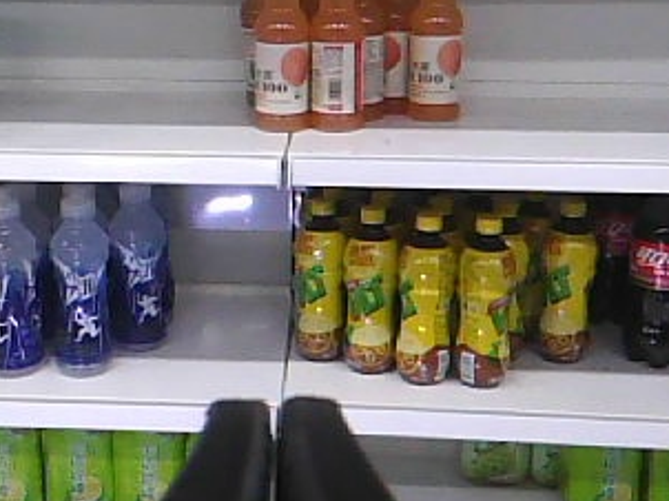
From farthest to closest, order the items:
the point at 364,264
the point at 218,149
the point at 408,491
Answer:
the point at 408,491 → the point at 364,264 → the point at 218,149

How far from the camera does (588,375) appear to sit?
1.358 meters

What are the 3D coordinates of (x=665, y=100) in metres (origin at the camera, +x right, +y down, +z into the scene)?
(0.428, -0.195, 1.447)

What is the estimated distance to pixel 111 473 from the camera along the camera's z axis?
148.6 cm

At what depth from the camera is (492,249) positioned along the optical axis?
1.265 meters

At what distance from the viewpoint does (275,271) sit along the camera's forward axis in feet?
5.200

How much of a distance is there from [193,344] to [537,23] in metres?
0.619

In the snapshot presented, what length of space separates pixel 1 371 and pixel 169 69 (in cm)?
46.3

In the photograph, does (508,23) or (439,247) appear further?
(508,23)

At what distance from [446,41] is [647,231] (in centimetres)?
33.5

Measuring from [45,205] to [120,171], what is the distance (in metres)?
0.219

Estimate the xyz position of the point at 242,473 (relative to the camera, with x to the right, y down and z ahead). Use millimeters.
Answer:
(-8, 20, 98)

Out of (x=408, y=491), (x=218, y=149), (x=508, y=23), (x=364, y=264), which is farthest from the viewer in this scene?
(x=408, y=491)

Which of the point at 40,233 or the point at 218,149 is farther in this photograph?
the point at 40,233

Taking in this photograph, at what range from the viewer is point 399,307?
1.332 metres

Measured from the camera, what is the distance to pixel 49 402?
126.7 cm

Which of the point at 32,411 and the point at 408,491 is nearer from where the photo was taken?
the point at 32,411

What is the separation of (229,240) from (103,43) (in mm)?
331

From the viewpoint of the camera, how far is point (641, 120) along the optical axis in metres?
1.338

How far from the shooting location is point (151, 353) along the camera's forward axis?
4.549 ft

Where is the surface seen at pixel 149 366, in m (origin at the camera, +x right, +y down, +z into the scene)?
(-0.230, 0.145, 1.354)

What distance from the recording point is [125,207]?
133.4cm

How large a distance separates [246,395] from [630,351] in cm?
48.5
